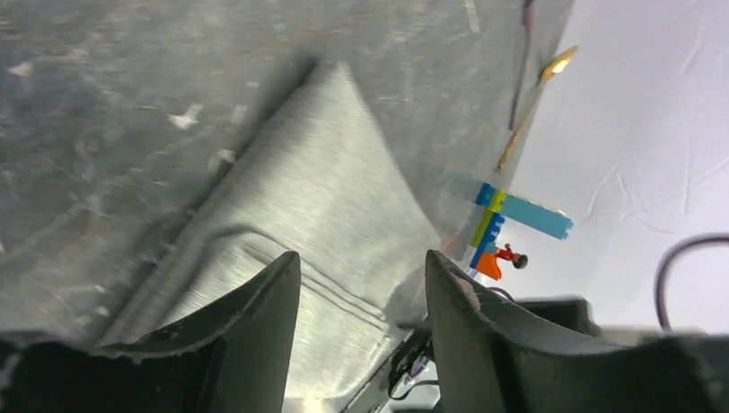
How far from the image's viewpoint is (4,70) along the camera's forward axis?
0.093 meters

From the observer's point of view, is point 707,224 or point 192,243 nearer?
point 192,243

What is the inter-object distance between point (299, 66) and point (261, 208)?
6.6 cm

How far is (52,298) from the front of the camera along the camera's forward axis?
0.123 m

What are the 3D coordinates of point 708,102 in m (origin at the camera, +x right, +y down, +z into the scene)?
(0.473, -0.143, 0.528)

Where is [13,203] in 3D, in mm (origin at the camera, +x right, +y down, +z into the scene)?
(-95, -1, 105)

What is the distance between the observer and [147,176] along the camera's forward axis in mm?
133

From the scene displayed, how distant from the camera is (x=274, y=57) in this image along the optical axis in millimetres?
157

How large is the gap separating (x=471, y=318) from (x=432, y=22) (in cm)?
21.8

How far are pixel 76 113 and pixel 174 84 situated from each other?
0.030 meters

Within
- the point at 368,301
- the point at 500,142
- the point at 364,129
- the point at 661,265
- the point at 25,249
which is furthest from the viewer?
the point at 661,265

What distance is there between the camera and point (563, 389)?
0.158 ft

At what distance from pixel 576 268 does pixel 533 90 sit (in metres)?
0.366

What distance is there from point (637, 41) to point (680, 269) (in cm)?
36.6

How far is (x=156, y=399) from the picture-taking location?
0.164 feet

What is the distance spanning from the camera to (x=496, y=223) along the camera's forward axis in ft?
2.000

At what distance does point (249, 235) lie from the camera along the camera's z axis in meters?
0.178

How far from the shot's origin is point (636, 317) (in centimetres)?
68.9

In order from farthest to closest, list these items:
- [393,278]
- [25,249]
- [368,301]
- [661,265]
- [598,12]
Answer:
[661,265] → [598,12] → [393,278] → [368,301] → [25,249]

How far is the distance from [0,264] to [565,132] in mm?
705

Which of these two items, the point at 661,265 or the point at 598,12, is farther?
the point at 661,265

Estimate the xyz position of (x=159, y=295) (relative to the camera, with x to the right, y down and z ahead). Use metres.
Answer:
(-0.082, 0.036, 0.155)

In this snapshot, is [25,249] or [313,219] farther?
[313,219]
